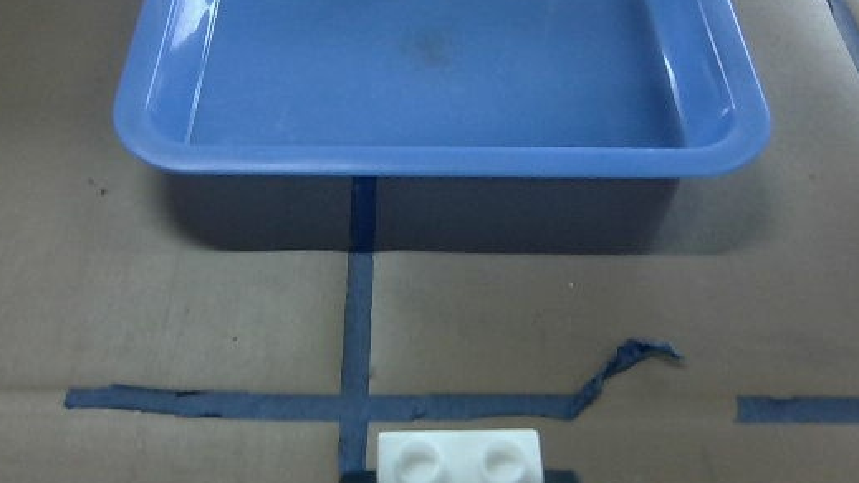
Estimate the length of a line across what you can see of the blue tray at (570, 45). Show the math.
Real size ~ 26.3 cm
Edges: (141, 11), (732, 11)
Size in the image = 732 - 141 = 591 px
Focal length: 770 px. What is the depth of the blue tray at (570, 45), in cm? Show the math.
Depth = focal length * real size / size in the image = 770 * 26.3 / 591 = 34.3 cm
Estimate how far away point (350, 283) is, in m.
0.299
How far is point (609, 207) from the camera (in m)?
0.320
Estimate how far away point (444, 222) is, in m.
0.315
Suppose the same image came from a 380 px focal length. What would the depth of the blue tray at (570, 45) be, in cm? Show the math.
Depth = focal length * real size / size in the image = 380 * 26.3 / 591 = 16.9 cm
